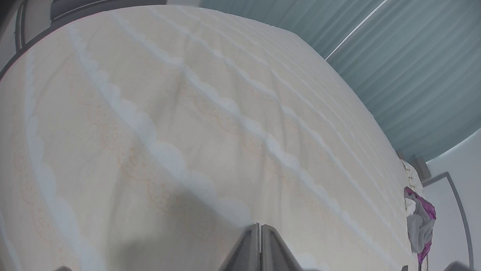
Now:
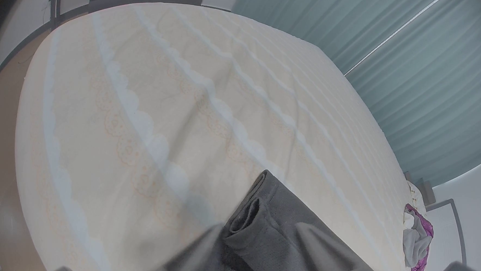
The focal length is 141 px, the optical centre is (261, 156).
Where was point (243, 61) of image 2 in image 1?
[201, 64]
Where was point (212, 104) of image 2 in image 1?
[150, 155]
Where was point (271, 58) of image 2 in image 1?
[241, 52]
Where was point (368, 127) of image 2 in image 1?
[359, 114]
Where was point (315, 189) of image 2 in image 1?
[318, 231]
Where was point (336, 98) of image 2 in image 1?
[324, 89]
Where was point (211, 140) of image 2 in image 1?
[158, 224]
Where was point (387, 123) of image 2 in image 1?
[374, 103]
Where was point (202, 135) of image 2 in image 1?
[142, 219]
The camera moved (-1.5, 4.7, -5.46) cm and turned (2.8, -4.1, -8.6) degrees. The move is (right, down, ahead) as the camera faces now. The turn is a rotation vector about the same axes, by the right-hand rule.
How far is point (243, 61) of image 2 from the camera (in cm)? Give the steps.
Match in image 1: (201, 64)
Lens distortion: too large to triangulate
Depth by eye ≈ 21.1 cm
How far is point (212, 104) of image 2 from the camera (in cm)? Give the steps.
Match in image 1: (150, 155)
Lens distortion: too large to triangulate
Depth by eye ≈ 13.7 cm
